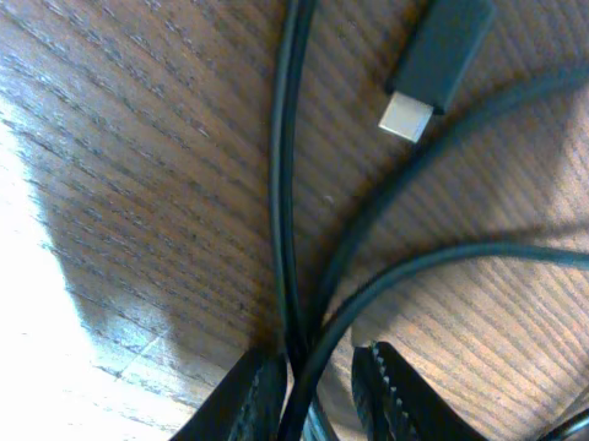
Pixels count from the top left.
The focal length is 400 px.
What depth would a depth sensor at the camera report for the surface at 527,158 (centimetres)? 9.5 centimetres
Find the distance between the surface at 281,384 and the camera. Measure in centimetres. 8.8 centimetres
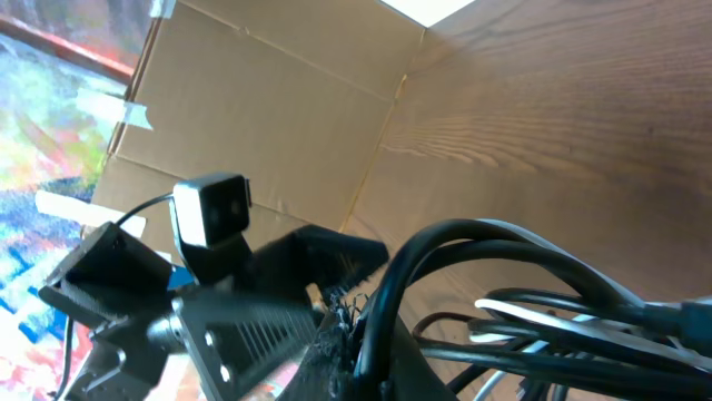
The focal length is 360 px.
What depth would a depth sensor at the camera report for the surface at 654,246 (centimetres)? 28.8 centimetres
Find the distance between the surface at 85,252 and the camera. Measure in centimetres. 25.1 centimetres
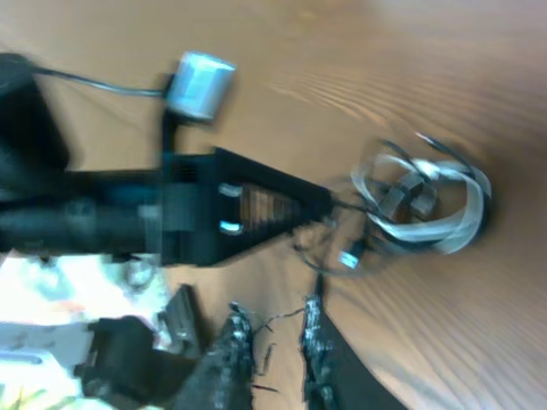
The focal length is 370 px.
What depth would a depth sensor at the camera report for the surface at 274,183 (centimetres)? 20.8 centimetres
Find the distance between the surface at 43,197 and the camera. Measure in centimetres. 21.5 centimetres
